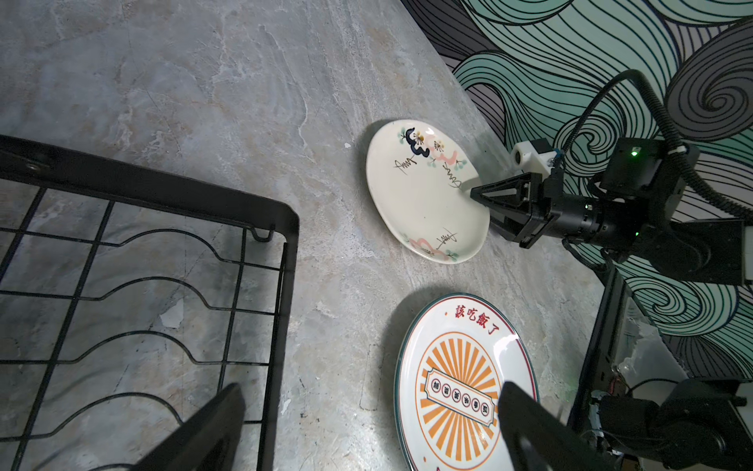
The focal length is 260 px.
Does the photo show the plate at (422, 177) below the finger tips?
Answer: No
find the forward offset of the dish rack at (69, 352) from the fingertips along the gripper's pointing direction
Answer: About 2.3 inches
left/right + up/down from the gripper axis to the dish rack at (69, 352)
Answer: 7.7 inches to the left, then 1.9 inches down
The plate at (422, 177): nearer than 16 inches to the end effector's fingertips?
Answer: Yes
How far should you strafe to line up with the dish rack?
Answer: 7.7 inches to the left
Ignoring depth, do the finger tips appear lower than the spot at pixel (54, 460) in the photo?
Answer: No
